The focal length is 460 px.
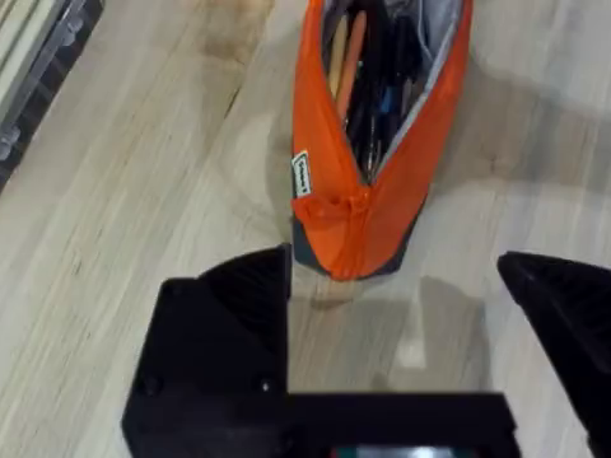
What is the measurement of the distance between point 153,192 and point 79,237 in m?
0.063

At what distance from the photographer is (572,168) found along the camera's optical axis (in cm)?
36.7

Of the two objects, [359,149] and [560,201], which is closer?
[359,149]

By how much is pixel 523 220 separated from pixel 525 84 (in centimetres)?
11.6

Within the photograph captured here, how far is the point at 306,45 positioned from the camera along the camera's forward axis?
0.917 ft

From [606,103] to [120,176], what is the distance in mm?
391

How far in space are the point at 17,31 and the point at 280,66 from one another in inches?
7.69

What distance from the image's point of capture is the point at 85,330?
32.6 cm

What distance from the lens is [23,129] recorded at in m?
0.352

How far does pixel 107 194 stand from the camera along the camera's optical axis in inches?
13.88

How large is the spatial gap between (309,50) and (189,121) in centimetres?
13.6

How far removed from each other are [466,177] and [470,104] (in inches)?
2.48

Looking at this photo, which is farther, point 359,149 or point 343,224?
point 359,149

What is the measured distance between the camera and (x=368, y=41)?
350mm

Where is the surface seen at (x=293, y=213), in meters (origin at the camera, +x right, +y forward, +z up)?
(-0.009, 0.322, 0.011)

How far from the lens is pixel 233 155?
1.190 feet

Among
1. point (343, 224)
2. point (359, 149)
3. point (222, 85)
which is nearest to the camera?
point (343, 224)

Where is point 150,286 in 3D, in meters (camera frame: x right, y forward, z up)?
(-0.113, 0.335, -0.042)

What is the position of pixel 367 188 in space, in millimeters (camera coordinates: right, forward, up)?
(35, 262, 23)

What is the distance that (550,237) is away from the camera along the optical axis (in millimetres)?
352

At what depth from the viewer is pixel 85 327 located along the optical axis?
1.071 feet

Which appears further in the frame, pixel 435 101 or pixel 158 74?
pixel 158 74

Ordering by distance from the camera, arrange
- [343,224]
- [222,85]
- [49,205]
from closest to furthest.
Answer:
[343,224] < [49,205] < [222,85]
